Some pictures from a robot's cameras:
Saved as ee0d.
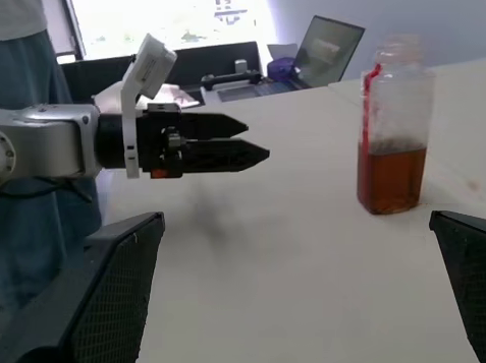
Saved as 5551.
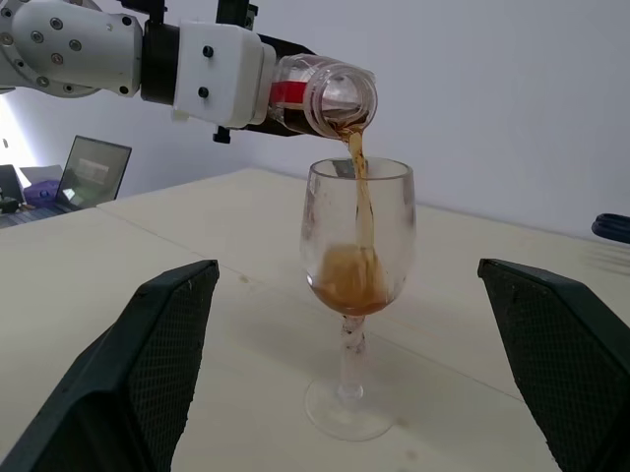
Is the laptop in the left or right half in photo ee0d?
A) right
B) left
A)
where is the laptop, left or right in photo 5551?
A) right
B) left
B)
